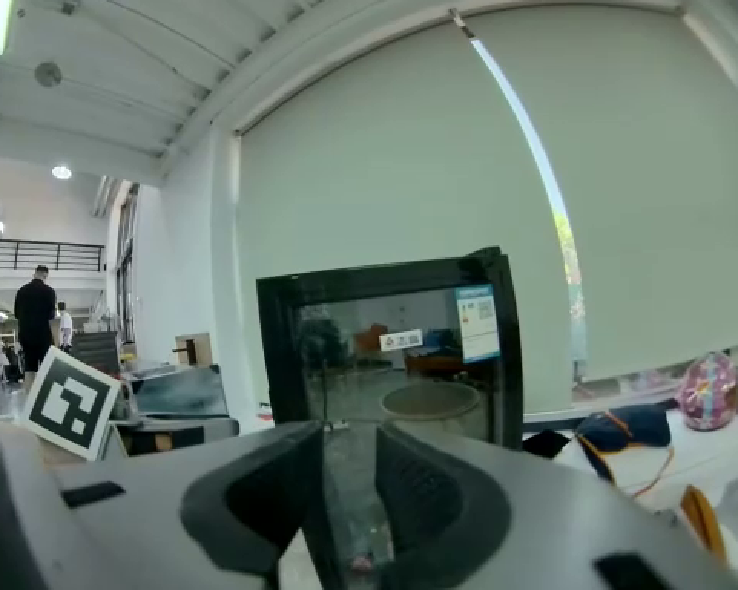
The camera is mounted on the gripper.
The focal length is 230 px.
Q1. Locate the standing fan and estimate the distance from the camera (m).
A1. no standing fan in view

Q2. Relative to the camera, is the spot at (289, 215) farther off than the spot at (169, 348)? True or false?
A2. false

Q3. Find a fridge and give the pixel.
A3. (393, 340)

